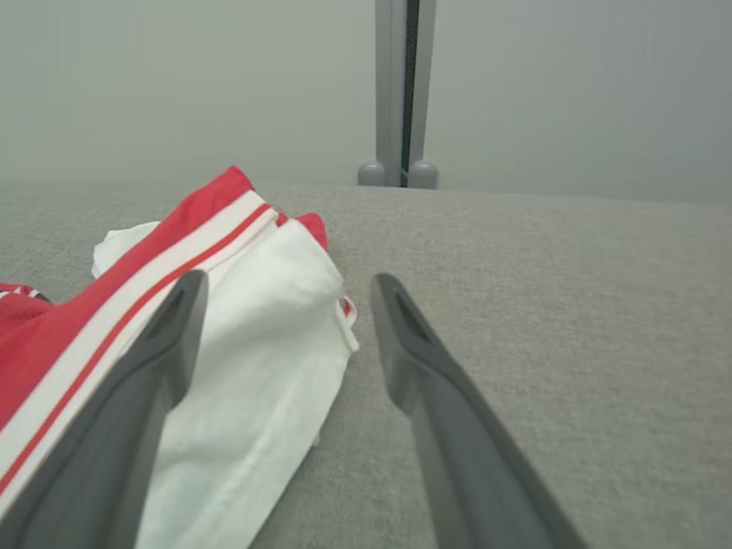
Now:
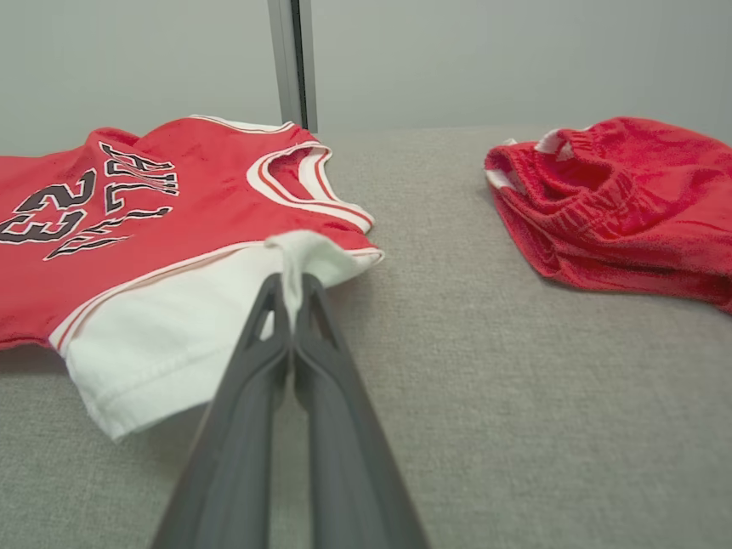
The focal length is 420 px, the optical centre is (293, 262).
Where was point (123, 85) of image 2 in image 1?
[181, 80]
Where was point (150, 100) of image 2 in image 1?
[212, 100]
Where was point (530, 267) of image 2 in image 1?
out of view
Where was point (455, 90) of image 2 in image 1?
[639, 112]
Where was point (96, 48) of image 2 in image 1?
[150, 33]
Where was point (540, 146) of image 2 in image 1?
out of view
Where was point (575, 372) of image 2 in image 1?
out of view
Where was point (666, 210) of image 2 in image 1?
out of view
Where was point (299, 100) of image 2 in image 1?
[405, 110]
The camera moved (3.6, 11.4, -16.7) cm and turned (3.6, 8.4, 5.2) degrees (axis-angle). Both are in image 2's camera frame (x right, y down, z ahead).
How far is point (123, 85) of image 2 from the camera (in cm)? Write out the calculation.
Same point in image 1: (181, 80)
Lens distortion: small
With the camera's turn undone = (181, 80) rotated by (-3.6, -8.4, -5.2) degrees = (100, 116)
Disparity in y = 116 - 85 = 31 px
Pixels from centre = 116 - 262 = -146 px
Depth = (focal length * move down - pixels from centre * move ahead) / disparity = (420 * 11.4 - (-146) * (-16.7)) / 31 = (4788 - 2438.2) / 31 = 2349.8 / 31 = 75.8 cm
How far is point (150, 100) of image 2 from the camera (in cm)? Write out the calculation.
Same point in image 1: (212, 100)
Lens distortion: small
With the camera's turn undone = (212, 100) rotated by (-3.6, -8.4, -5.2) degrees = (135, 134)
Disparity in y = 134 - 100 = 34 px
Pixels from centre = 134 - 262 = -128 px
Depth = (focal length * move down - pixels from centre * move ahead) / disparity = (420 * 11.4 - (-128) * (-16.7)) / 34 = (4788 - 2137.6) / 34 = 2650.4 / 34 = 78.0 cm
